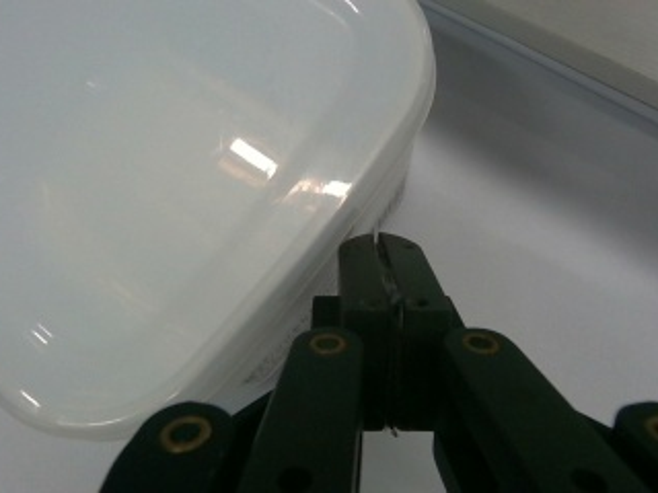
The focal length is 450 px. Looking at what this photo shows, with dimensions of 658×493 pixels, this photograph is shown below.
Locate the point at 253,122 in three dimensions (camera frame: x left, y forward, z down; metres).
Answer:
(0.029, 0.171, -0.048)

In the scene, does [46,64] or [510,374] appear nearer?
[510,374]

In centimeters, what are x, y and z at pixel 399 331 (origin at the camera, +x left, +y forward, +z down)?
(-1.2, 7.7, 1.5)

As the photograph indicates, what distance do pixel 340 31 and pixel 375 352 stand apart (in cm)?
13.6

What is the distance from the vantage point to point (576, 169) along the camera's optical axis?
143 millimetres

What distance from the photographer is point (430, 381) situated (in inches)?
3.05

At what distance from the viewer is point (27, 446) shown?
0.473 feet

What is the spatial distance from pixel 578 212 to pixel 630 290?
0.091ft

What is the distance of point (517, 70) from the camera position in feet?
0.51

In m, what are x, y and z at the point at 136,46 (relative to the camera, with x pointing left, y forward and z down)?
(0.081, 0.189, -0.085)

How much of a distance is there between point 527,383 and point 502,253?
0.276ft

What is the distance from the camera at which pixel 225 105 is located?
6.93 inches

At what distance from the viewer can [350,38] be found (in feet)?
0.55

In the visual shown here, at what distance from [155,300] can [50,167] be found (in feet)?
0.25

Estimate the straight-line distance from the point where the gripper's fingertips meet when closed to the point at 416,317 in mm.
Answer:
36

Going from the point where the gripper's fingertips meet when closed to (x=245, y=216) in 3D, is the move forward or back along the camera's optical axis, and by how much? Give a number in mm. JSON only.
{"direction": "forward", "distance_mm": 50}

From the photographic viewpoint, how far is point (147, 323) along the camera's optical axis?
15.4 cm

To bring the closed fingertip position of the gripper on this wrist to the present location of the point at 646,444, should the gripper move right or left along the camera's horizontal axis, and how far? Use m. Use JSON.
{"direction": "right", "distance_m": 0.027}

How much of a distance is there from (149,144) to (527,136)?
0.462 ft

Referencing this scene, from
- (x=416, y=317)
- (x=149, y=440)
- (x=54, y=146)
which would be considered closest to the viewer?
(x=149, y=440)

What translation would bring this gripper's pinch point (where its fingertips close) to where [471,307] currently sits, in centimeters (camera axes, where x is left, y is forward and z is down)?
(-3.3, 2.4, 1.2)

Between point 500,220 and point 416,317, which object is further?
point 500,220

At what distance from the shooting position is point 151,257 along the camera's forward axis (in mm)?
165

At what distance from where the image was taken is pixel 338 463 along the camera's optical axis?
0.05m

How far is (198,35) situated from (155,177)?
0.06 m

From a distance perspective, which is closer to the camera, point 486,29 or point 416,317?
point 416,317

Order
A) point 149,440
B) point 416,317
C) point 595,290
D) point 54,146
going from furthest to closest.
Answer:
point 54,146
point 595,290
point 416,317
point 149,440
